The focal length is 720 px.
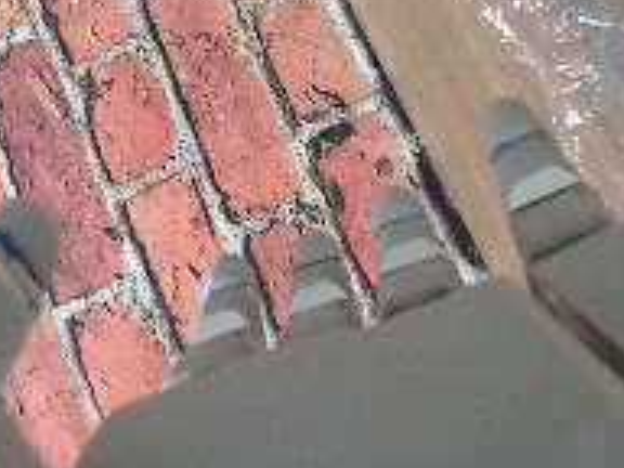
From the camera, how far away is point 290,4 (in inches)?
20.69

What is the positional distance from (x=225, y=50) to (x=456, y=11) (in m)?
0.220

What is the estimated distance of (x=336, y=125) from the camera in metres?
0.517

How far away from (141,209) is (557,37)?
32.4 centimetres

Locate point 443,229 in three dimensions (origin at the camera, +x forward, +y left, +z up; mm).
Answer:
(511, -84, 5)

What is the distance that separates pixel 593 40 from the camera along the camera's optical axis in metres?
0.252

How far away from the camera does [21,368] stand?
0.503 m

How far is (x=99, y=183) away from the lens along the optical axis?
514 mm

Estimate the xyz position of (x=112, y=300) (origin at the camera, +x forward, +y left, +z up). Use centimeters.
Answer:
(50.7, 14.6, -4.3)

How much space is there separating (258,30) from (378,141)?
0.115m

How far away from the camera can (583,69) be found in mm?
268

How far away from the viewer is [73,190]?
0.513 metres

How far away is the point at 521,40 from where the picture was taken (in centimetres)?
29.6

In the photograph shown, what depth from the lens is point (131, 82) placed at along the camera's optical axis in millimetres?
520

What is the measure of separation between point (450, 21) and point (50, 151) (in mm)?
308

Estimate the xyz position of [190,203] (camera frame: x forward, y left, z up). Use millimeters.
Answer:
(513, 91, 22)
